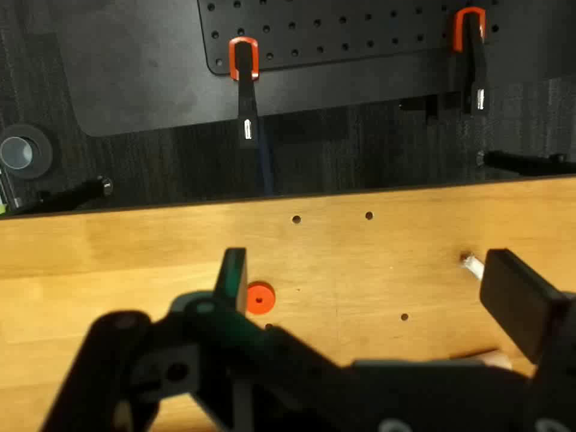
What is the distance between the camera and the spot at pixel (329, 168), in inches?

48.7

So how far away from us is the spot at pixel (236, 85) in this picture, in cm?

46.2

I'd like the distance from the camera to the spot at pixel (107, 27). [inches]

17.5

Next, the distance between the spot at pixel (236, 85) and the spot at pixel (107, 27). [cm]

14.0

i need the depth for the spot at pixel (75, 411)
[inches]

3.2

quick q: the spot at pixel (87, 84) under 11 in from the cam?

nope

